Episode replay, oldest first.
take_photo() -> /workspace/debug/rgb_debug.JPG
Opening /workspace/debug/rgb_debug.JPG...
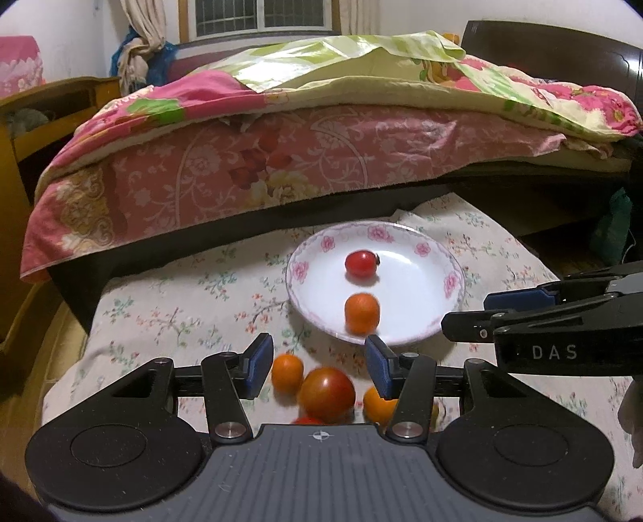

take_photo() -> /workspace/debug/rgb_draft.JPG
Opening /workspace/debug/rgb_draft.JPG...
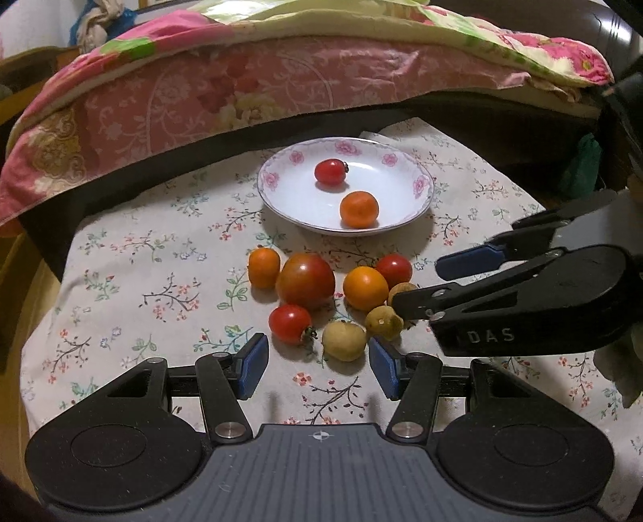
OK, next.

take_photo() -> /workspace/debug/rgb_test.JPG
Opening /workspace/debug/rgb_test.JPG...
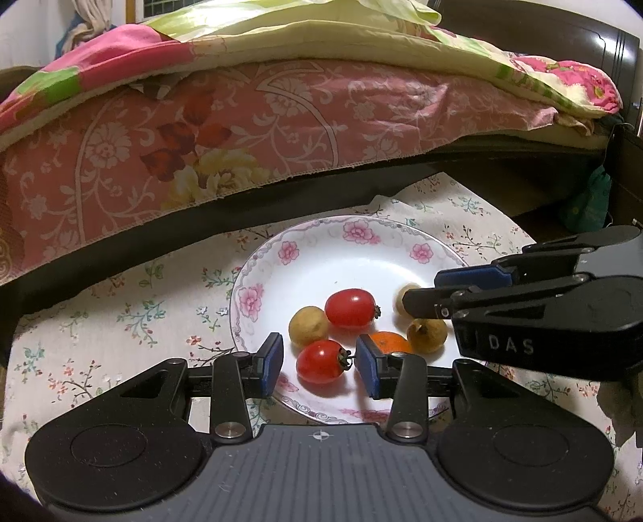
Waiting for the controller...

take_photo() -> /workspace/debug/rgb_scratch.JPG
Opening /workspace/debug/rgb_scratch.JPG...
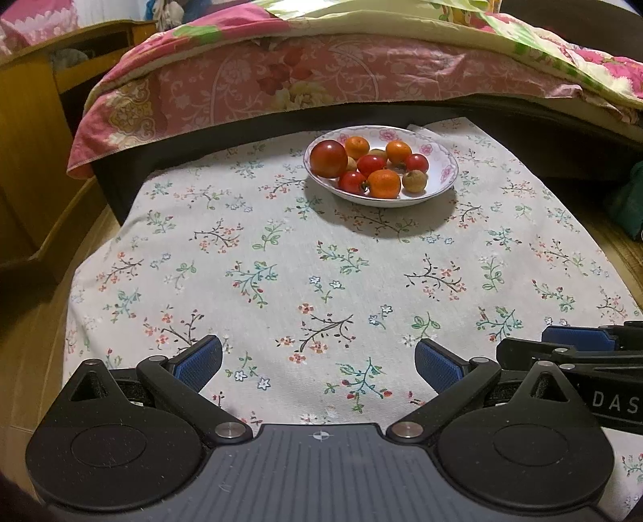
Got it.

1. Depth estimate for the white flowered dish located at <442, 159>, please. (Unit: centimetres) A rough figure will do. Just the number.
33
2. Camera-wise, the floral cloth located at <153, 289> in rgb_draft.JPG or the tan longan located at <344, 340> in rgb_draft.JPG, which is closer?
tan longan
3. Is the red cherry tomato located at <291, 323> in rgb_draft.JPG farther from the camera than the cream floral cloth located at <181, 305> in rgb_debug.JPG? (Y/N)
N
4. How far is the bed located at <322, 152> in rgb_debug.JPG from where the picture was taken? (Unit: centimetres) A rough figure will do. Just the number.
36
